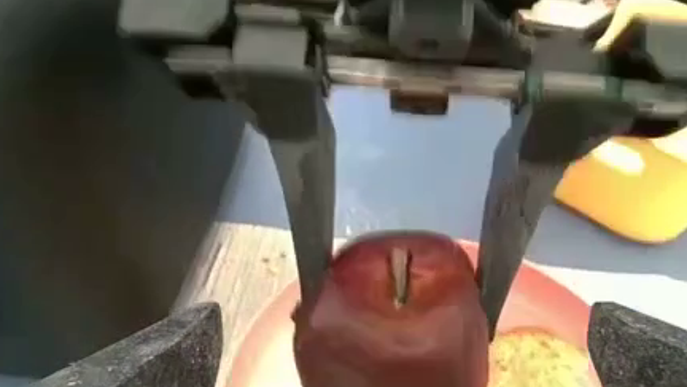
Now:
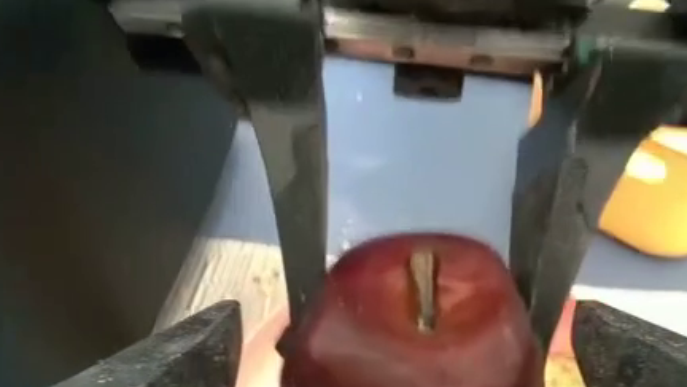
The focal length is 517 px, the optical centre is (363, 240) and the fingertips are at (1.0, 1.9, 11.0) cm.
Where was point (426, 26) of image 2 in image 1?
[409, 65]
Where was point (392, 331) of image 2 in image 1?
[373, 307]
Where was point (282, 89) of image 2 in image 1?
[292, 127]
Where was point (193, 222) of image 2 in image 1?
[210, 209]
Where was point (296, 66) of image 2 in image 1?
[303, 109]
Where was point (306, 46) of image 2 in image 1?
[309, 96]
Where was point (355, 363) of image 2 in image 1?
[344, 330]
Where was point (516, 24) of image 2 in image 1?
[479, 64]
